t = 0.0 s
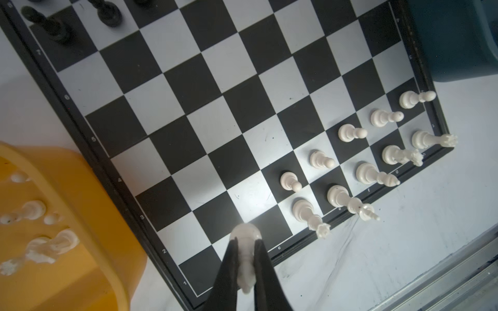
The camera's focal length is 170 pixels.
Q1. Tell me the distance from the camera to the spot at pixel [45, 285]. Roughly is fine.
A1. 0.16 m

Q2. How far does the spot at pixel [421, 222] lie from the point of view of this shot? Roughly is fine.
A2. 0.22 m

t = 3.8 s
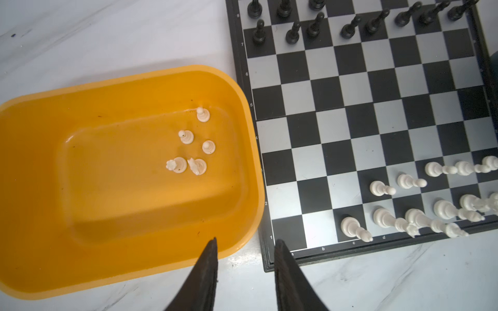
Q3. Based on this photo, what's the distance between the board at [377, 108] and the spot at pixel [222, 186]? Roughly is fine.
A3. 0.21 m

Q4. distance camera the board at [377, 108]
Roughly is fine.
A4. 0.21 m

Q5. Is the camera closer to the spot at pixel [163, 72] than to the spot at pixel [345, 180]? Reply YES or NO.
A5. YES

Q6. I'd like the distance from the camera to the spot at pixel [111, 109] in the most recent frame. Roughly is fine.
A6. 0.20 m

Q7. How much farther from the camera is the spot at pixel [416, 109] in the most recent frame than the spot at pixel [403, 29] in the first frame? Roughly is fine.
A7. 0.04 m

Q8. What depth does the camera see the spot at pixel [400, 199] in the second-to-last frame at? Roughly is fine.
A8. 0.21 m

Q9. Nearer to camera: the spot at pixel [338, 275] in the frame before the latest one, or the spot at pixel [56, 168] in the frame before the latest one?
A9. the spot at pixel [56, 168] in the frame before the latest one

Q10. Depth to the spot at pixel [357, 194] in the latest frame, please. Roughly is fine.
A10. 0.20 m

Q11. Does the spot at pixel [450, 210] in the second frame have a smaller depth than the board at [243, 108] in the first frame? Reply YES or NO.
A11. NO

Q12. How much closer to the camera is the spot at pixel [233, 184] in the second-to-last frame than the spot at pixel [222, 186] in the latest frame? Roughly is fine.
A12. 0.05 m

